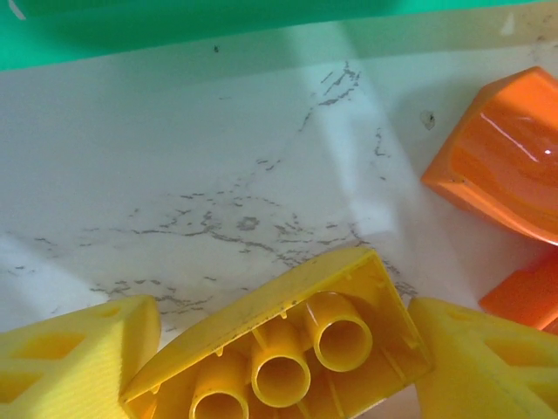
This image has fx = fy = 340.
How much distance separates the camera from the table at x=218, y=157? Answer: ~3.6 inches
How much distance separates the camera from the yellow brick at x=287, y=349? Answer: ~2.8 inches
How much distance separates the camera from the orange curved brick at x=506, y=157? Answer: ~3.3 inches
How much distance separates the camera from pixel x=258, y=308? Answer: ~3.1 inches
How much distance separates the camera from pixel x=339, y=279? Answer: ~3.0 inches
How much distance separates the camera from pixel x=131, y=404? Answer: ~2.9 inches
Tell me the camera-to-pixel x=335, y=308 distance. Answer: ~2.9 inches
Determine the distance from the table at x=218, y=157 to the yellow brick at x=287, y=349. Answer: ~2.0 inches
